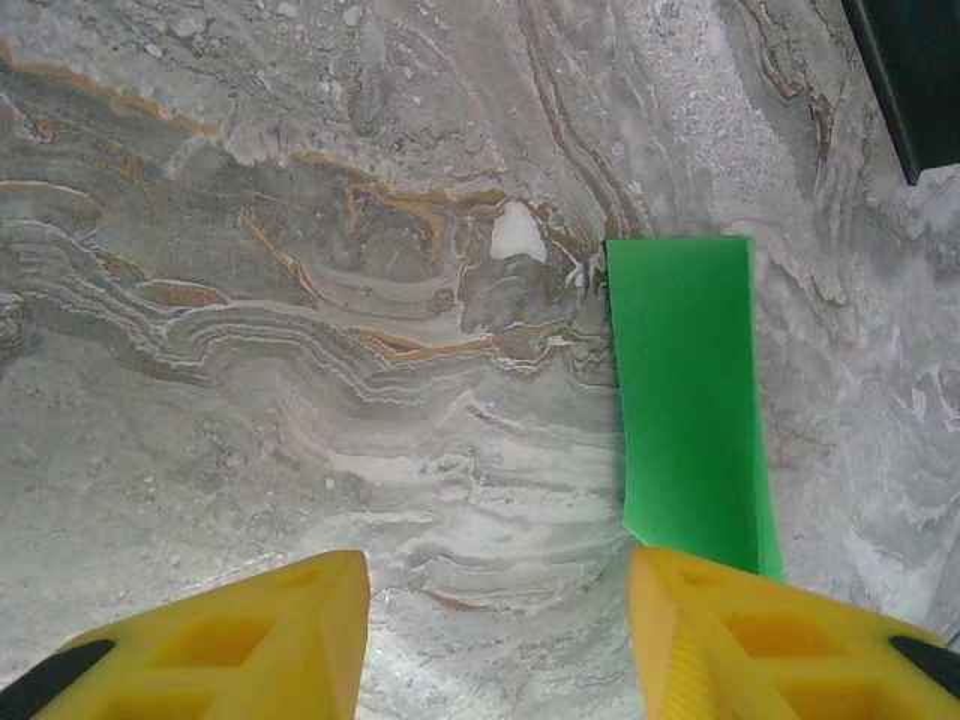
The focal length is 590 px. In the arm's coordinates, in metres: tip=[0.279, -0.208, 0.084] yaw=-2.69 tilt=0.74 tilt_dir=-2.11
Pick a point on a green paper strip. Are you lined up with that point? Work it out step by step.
Green paper strip: pixel (687, 390)
Spot straight below the gripper: (327, 483)
Offset right in the image ≈ 0.125 m
Offset up in the image ≈ 0.016 m
Image right, in the arm's axes = (cos(yaw), sin(yaw)) = (cos(-2.69), sin(-2.69)) = (-0.900, -0.436)
Image up, in the arm's axes = (-sin(yaw), cos(yaw)) = (0.436, -0.900)
Move = offset right × image right + offset up × image up = 0.125 × (-0.900, -0.436) + 0.016 × (0.436, -0.900) = (-0.106, -0.069) m
Goal = tip + move = (0.279, -0.208) + (-0.106, -0.069) = (0.173, -0.277) m
Length of the move = √((-0.106)² + (-0.069)²) = 0.126 m
Lined up (within 0.02 m)? 0.126 ≥ 0.02, so no
